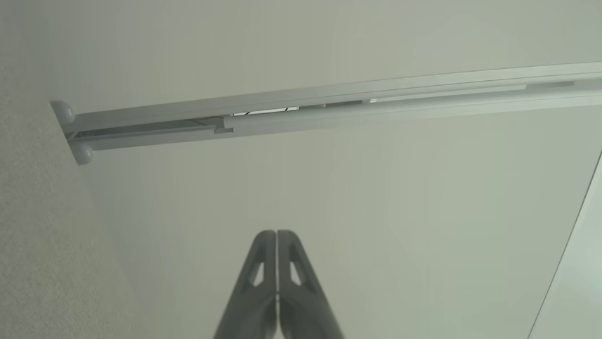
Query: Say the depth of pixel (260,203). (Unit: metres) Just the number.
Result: 0.682
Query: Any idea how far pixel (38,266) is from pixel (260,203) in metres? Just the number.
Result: 0.444
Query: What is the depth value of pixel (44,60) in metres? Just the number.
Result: 0.497
